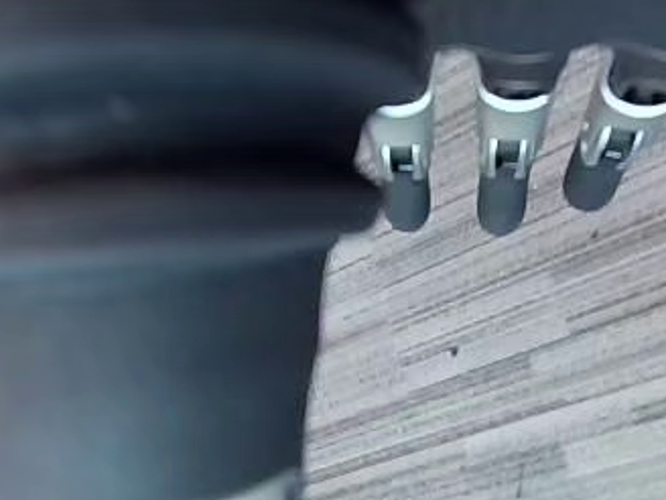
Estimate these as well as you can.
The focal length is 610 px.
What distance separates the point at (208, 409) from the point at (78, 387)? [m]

0.013 meters

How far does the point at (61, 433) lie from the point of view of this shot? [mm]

66 millimeters

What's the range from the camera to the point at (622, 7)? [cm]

7.8 centimeters

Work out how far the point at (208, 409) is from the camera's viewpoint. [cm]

6.6 centimeters

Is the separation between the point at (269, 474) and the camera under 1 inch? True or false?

false

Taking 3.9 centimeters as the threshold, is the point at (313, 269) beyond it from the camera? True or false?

true

